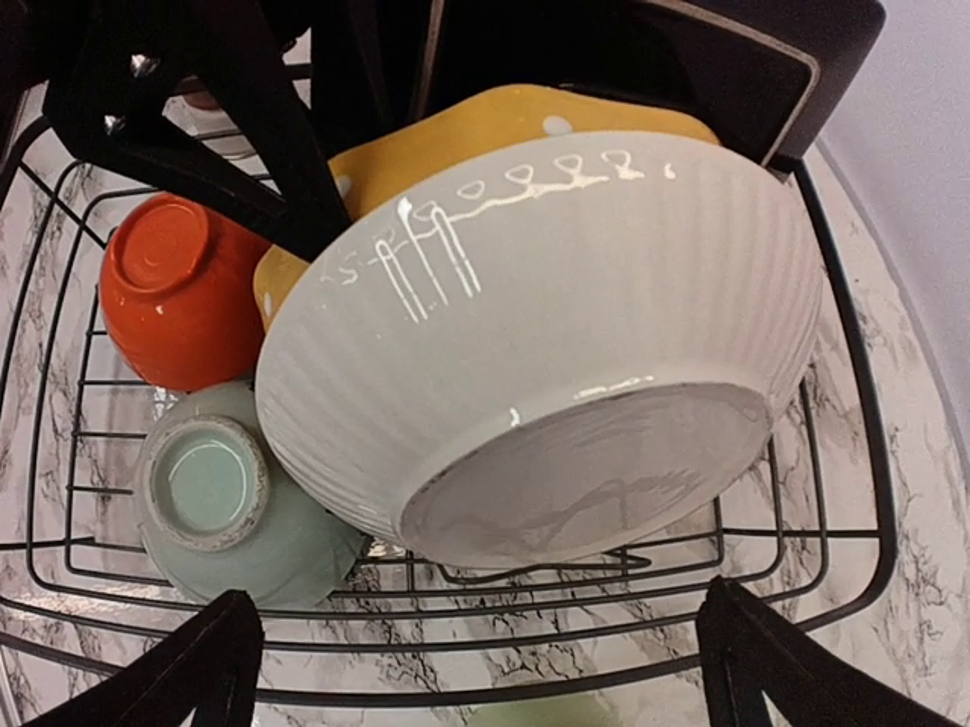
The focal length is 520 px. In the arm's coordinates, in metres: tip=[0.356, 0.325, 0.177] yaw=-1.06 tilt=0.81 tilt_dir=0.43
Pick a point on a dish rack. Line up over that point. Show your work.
Dish rack: pixel (416, 612)
Spot straight below the gripper: (450, 572)
Gap right in the image ≈ -0.018 m
Gap up in the image ≈ -0.021 m
Image right, in the arm's axes = (cos(yaw), sin(yaw)) = (cos(-1.06), sin(-1.06)) = (0.489, -0.872)
Image up, in the arm's axes = (-sin(yaw), cos(yaw)) = (0.872, 0.489)
Move = gap right · image right + gap up · image up = -0.018 · (0.489, -0.872) + (-0.021) · (0.872, 0.489) = (-0.027, 0.005) m
Goal = tip + move = (0.356, 0.325) + (-0.027, 0.005) = (0.329, 0.330) m
Distance to move = √((-0.027)² + 0.005²) = 0.027 m
Already lined up (within 0.02 m)? 0.027 ≥ 0.02, so no
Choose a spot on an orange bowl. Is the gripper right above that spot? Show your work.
Orange bowl: pixel (179, 309)
Spot straight below the gripper: (450, 572)
Gap right in the image ≈ -0.132 m
Gap up in the image ≈ 0.114 m
Image right, in the arm's axes = (cos(yaw), sin(yaw)) = (cos(-1.06), sin(-1.06)) = (0.489, -0.872)
Image up, in the arm's axes = (-sin(yaw), cos(yaw)) = (0.872, 0.489)
Move = gap right · image right + gap up · image up = -0.132 · (0.489, -0.872) + 0.114 · (0.872, 0.489) = (0.035, 0.171) m
Goal = tip + move = (0.356, 0.325) + (0.035, 0.171) = (0.391, 0.496) m
Distance to move = √(0.035² + 0.171²) = 0.175 m
Lined up (within 0.02 m)? 0.175 ≥ 0.02, so no
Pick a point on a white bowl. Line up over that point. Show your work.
White bowl: pixel (537, 359)
Spot straight below the gripper: (450, 572)
Gap right in the image ≈ 0.010 m
Gap up in the image ≈ 0.051 m
Image right, in the arm's axes = (cos(yaw), sin(yaw)) = (cos(-1.06), sin(-1.06)) = (0.489, -0.872)
Image up, in the arm's axes = (-sin(yaw), cos(yaw)) = (0.872, 0.489)
Move = gap right · image right + gap up · image up = 0.010 · (0.489, -0.872) + 0.051 · (0.872, 0.489) = (0.049, 0.016) m
Goal = tip + move = (0.356, 0.325) + (0.049, 0.016) = (0.405, 0.341) m
Distance to move = √(0.049² + 0.016²) = 0.052 m
Already lined up (within 0.02 m)? 0.052 ≥ 0.02, so no
